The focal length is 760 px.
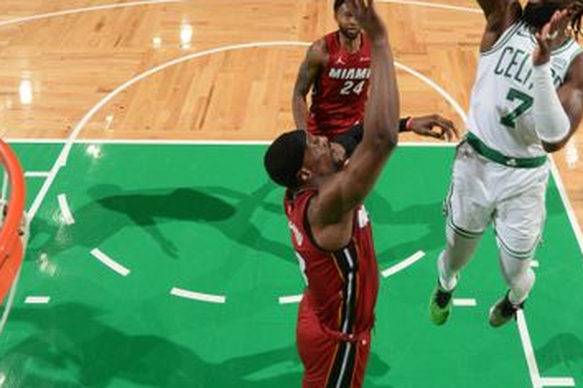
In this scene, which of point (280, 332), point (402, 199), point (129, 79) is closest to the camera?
point (280, 332)

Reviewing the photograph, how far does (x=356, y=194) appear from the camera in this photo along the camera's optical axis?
2.64 metres

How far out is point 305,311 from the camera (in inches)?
131

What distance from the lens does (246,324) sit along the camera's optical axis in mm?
4687

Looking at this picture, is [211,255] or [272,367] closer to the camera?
[272,367]

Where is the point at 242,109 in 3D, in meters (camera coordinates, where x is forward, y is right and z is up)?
(6.78, -0.42, 0.76)

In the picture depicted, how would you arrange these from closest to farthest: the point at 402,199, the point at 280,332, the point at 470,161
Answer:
the point at 470,161
the point at 280,332
the point at 402,199

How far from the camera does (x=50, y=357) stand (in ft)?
15.0

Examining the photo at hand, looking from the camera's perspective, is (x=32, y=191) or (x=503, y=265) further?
(x=32, y=191)

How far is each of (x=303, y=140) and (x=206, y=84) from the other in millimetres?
4403

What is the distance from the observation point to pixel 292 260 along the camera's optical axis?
5.14 metres

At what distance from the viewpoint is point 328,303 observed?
315 cm

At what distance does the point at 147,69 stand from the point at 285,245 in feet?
9.79

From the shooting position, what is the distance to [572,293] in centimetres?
478

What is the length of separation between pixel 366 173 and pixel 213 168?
3.58 metres

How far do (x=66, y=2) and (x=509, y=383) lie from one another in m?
6.70

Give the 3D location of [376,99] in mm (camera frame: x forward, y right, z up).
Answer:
(2540, 291, 323)

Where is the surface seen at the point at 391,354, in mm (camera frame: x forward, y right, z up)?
(4448, 592, -940)

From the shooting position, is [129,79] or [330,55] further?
[129,79]

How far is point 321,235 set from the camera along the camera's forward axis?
2852 mm

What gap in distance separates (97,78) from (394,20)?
3179 millimetres

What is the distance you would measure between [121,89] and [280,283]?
3.06m

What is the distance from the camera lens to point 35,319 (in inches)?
189
